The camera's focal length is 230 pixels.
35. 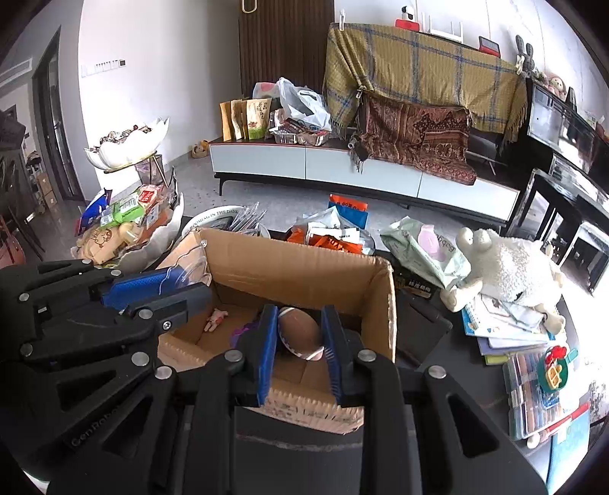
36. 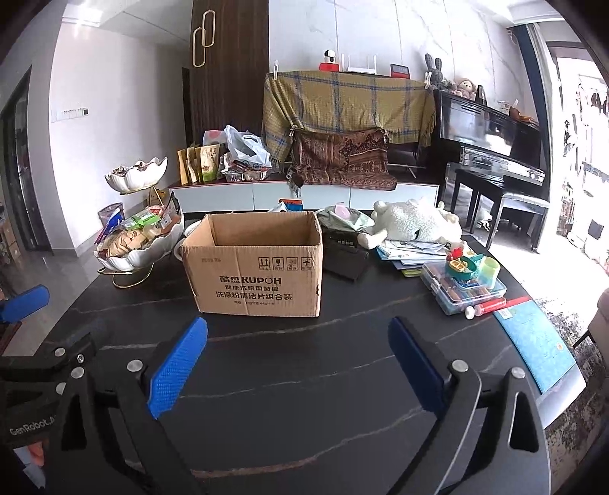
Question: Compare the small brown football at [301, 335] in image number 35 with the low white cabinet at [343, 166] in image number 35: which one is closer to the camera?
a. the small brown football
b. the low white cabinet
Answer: a

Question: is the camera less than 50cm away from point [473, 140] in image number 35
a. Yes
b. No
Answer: b

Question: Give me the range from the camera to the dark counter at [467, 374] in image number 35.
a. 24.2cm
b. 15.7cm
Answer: a

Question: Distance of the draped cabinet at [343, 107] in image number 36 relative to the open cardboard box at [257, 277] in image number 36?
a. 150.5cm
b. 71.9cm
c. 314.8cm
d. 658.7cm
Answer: a

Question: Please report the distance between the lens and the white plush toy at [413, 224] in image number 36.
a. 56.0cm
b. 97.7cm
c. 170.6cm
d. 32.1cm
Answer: a

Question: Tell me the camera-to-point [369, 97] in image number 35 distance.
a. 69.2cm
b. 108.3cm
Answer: b

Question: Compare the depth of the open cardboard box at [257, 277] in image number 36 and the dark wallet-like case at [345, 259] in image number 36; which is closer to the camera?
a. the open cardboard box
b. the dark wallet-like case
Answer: a

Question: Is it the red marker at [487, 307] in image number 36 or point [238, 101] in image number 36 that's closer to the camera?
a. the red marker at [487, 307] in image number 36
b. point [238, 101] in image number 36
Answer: a

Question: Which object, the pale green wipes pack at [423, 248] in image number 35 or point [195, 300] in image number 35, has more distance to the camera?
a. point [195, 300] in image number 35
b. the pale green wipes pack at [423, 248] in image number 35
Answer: b

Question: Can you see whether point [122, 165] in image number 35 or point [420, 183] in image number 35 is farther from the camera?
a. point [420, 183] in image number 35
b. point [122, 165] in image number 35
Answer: a

